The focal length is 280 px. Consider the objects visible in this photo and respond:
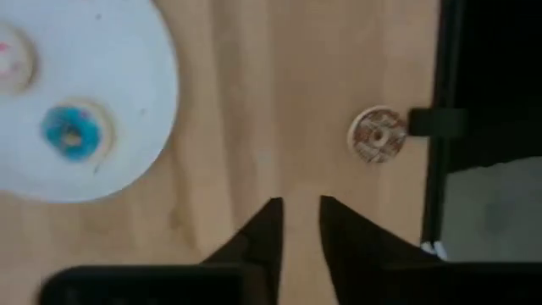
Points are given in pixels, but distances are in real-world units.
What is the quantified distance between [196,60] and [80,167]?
13.1cm

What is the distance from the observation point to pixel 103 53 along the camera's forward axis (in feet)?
0.707

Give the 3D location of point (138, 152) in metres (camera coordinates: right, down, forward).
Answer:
(-0.110, -0.002, 0.223)

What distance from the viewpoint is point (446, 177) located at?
26.6 cm

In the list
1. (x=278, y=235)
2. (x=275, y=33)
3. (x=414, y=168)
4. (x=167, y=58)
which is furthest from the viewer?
(x=414, y=168)

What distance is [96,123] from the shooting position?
218 mm

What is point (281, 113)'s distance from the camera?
244mm

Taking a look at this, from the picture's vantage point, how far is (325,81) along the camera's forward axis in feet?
0.788

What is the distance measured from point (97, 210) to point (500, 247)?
0.437 m

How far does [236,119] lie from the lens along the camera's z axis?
9.58 inches

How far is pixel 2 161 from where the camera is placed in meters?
0.220

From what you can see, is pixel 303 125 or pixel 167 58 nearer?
pixel 167 58

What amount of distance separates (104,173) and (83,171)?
0.018 metres

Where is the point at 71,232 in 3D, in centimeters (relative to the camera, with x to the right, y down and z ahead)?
(-19.2, 7.3, 25.8)

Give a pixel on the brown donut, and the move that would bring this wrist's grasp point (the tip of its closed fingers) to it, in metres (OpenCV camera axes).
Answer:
[378, 134], offset (0.079, -0.037, 0.121)

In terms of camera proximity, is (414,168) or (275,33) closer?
(275,33)

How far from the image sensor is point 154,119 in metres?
0.219

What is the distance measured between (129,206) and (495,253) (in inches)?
16.03
